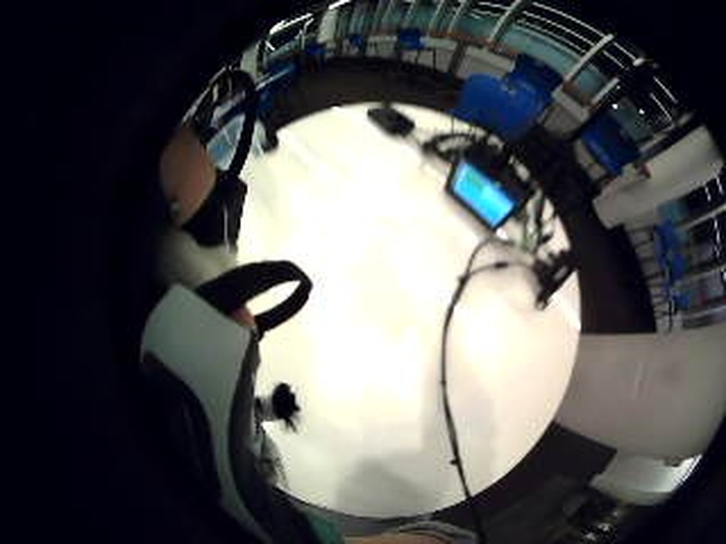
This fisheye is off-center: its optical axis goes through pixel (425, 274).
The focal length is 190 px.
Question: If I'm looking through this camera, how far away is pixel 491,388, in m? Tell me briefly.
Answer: Roughly 0.250 meters.

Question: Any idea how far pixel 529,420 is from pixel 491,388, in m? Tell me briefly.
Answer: I'd say 0.129 meters.

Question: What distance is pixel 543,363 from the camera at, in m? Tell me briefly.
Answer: Roughly 0.271 meters.

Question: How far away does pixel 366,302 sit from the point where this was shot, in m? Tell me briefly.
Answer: Its depth is about 0.249 meters.

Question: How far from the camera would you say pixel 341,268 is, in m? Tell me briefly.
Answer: Estimated at 0.254 meters.

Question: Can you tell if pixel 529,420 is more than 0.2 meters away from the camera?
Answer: Yep.

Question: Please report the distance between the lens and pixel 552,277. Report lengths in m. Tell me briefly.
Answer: That's 0.273 meters.

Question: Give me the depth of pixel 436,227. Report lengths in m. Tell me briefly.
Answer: Estimated at 0.299 meters.

